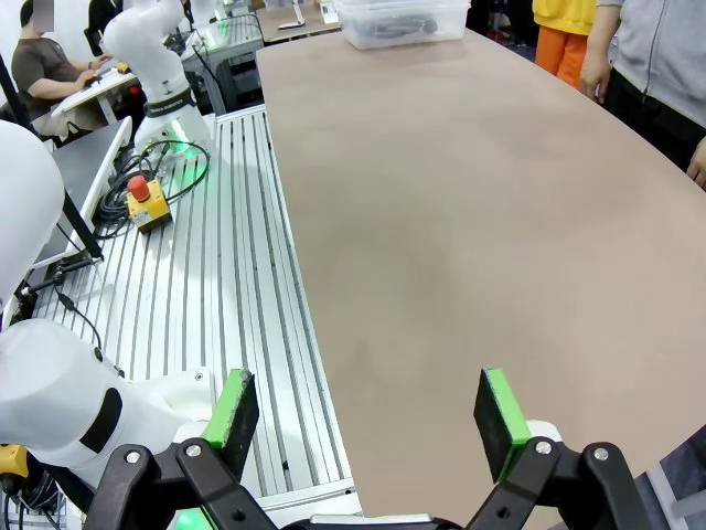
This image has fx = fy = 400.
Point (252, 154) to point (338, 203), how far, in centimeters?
Somewhere around 48.8 centimeters.
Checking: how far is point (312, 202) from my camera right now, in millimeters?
I'd estimate 477 millimeters.
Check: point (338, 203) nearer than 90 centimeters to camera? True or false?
true
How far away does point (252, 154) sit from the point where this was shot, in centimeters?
I'd say 86.6 centimeters.
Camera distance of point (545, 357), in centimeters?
Estimated at 30.9 centimeters.
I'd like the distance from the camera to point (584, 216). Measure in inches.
About 16.3 inches from the camera.
